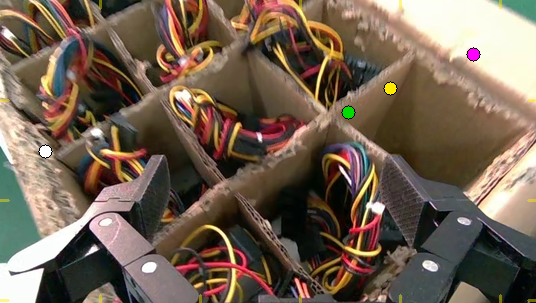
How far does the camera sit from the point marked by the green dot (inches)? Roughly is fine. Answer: 9
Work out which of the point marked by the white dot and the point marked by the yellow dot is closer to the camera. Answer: point marked by the white dot
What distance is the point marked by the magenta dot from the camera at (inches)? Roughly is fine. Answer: 9
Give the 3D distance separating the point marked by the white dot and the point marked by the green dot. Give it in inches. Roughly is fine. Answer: 8
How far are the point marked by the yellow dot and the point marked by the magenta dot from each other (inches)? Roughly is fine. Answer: 2
